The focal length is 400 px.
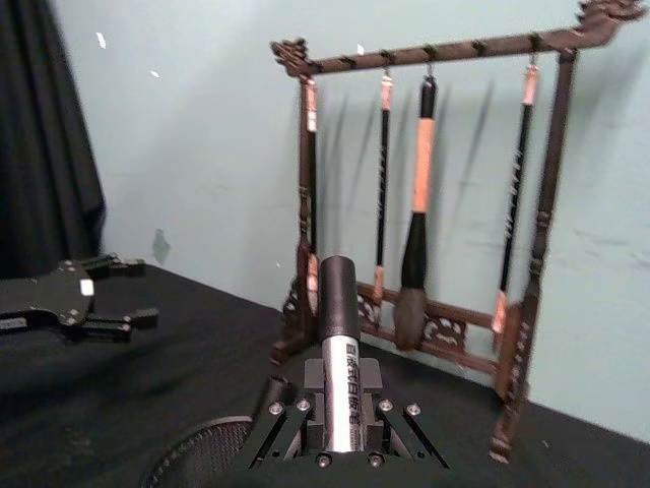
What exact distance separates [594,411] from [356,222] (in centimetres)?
30.9

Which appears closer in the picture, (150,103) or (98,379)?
(98,379)

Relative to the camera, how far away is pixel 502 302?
341mm

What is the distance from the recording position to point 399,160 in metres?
0.443

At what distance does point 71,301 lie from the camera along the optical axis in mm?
340

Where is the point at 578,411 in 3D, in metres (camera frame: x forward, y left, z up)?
(0.382, -0.246, -0.161)

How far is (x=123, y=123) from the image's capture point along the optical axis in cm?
79.4

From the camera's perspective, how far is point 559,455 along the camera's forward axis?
337mm

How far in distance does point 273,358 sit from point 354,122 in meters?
0.295

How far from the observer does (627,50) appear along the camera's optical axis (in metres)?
0.304

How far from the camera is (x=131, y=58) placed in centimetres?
72.6

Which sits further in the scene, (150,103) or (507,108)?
(150,103)

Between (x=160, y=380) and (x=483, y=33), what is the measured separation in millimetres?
485

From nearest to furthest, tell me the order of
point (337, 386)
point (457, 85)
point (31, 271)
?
point (337, 386) < point (457, 85) < point (31, 271)

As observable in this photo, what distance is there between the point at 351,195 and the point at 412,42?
180mm

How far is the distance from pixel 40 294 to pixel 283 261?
317mm

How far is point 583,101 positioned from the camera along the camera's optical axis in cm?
32.8

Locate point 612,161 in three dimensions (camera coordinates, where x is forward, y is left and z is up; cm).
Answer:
(32.4, -23.8, 6.8)

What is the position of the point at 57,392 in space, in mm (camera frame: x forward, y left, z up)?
(425, 284, -160)

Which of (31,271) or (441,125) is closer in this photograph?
(441,125)

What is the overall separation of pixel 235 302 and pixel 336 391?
0.524 meters

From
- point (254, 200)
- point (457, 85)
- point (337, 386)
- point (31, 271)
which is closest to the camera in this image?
point (337, 386)

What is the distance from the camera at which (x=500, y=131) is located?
37.3 centimetres
